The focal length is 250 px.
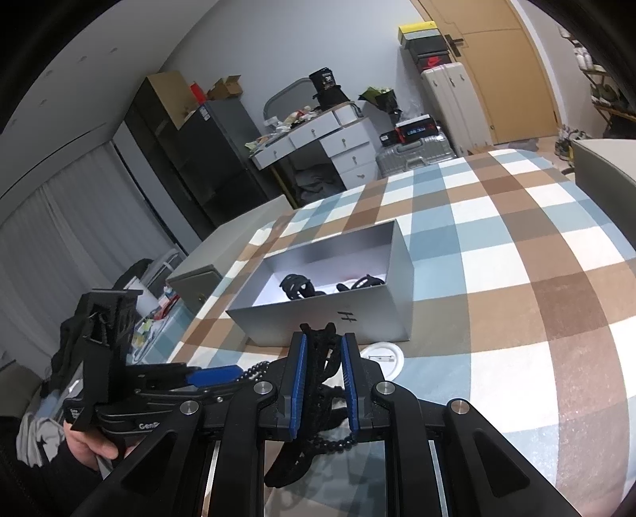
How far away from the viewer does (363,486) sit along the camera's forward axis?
0.111 metres

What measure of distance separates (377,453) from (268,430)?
0.106 m

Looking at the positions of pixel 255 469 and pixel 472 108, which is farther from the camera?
pixel 472 108

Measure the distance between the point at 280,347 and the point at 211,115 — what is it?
2120mm

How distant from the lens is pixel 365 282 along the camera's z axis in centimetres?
22.5

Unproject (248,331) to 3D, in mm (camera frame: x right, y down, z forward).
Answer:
(-86, 62, 259)

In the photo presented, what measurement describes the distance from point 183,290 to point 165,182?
7.795ft

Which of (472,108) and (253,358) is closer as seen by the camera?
(253,358)

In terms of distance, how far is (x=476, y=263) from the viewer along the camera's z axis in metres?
0.210

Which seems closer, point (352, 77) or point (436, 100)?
point (436, 100)

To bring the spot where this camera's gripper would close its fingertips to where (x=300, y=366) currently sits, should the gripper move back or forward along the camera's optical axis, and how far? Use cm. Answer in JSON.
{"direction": "back", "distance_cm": 4.0}

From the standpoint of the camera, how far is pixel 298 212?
2.097 feet

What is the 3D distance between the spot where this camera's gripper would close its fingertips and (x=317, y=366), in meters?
0.019

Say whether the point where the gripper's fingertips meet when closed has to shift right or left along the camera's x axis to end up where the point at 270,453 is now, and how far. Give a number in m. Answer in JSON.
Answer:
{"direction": "left", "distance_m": 0.045}

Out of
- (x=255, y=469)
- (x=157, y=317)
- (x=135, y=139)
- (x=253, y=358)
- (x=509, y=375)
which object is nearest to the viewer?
(x=255, y=469)

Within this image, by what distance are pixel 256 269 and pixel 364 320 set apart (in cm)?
16.6

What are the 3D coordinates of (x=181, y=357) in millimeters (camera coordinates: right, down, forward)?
(-245, 138, 350)

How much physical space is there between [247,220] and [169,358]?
0.475 m

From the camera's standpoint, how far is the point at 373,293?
0.542 ft

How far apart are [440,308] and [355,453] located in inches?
5.35

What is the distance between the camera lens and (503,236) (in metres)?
0.214

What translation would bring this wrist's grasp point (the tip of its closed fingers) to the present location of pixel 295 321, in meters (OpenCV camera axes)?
(-0.027, 0.003, 0.086)

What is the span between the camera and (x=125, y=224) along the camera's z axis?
8.031 feet

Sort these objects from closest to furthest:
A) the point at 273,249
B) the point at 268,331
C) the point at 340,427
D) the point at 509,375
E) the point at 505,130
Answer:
the point at 509,375, the point at 340,427, the point at 268,331, the point at 273,249, the point at 505,130

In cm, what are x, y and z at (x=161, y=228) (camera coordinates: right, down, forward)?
(-227.9, -67.3, 281.1)

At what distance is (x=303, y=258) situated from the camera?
0.951ft

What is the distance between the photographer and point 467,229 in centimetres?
25.5
